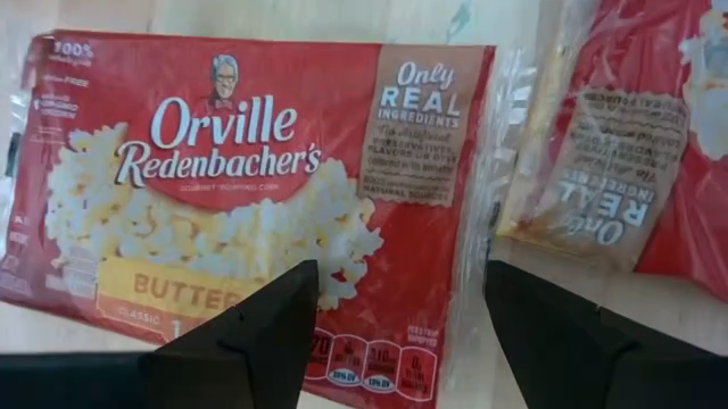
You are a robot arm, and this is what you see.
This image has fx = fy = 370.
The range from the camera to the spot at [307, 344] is 9.3cm.
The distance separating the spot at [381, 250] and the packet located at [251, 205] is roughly 4.0cm.
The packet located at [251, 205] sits 10.7cm from the camera.
